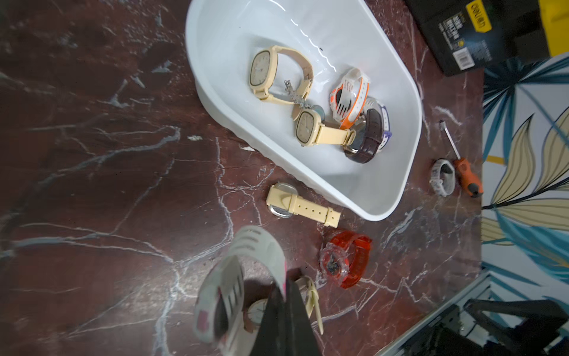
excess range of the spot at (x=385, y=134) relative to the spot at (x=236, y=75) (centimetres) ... 5.5
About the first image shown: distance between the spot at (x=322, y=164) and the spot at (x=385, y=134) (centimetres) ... 8.5
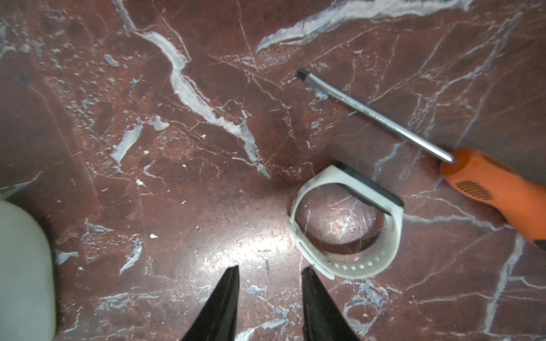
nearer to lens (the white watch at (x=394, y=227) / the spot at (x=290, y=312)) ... white watch at (x=394, y=227)
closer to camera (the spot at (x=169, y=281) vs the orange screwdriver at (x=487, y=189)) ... orange screwdriver at (x=487, y=189)
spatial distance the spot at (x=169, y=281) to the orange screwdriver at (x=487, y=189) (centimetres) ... 21.4
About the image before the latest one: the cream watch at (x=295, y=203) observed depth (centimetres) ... 19.6
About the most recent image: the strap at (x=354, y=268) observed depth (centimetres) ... 13.6
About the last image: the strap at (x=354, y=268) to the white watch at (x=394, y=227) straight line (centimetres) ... 3.8
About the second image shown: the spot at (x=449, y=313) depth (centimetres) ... 13.7
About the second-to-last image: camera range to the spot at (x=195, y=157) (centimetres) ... 17.8
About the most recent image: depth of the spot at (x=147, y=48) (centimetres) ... 12.0
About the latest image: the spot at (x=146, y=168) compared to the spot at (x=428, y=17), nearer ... spot at (x=428, y=17)
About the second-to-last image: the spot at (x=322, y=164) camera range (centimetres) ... 24.8
